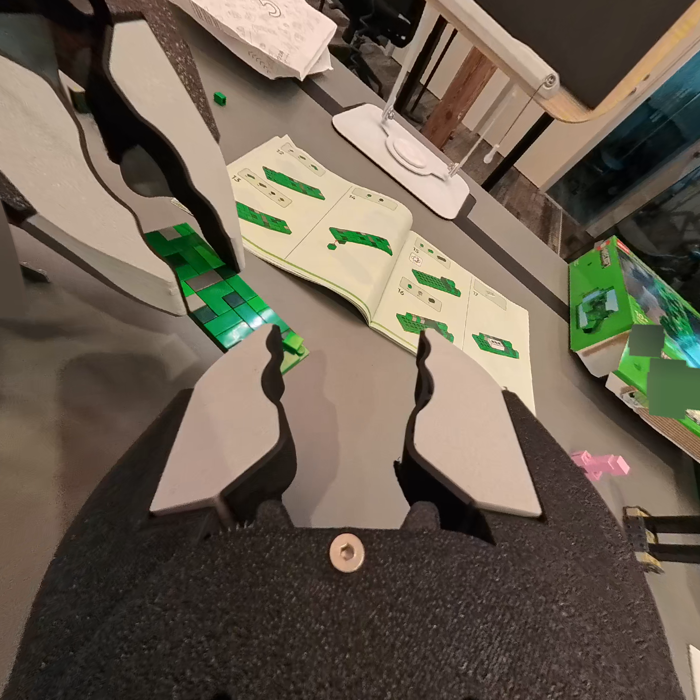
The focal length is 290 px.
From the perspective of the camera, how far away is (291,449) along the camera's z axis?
0.264 ft

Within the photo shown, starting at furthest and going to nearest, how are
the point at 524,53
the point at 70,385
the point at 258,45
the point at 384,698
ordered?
1. the point at 258,45
2. the point at 524,53
3. the point at 70,385
4. the point at 384,698

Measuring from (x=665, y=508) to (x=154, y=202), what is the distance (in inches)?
23.65

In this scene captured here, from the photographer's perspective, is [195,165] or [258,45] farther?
[258,45]

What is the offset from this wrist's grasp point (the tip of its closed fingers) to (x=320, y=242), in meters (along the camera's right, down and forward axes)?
(-0.028, -0.093, 0.137)

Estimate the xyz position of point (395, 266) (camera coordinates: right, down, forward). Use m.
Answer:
(0.050, -0.092, 0.323)

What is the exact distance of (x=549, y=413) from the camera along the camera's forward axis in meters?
0.32

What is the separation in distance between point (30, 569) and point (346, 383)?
0.18 m

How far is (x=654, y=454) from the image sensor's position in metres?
0.38

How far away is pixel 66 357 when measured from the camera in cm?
16.2

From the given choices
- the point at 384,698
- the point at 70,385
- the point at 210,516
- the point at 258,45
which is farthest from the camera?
the point at 258,45

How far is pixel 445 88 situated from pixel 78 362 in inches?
160.46

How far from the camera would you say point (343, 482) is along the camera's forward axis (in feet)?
0.64

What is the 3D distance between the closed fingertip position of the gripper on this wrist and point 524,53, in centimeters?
40.5

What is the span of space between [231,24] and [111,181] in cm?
27.8

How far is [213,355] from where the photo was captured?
0.643 ft

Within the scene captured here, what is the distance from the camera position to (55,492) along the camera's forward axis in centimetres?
13.6

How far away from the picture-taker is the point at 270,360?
101mm

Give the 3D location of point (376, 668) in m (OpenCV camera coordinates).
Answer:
(0.003, 0.042, 0.038)

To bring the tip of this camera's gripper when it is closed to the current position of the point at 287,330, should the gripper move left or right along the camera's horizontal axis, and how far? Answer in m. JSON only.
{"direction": "left", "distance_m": 0.032}

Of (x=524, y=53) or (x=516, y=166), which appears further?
(x=516, y=166)

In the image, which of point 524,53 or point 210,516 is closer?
point 210,516

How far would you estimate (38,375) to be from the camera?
0.501 feet

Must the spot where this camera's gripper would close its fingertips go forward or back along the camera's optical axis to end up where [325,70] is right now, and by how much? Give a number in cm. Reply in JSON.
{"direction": "forward", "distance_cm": 34.8}

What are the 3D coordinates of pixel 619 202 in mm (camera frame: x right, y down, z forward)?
(2686, -1471, 2930)

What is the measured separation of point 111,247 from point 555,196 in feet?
13.71

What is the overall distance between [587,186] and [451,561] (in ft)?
13.89
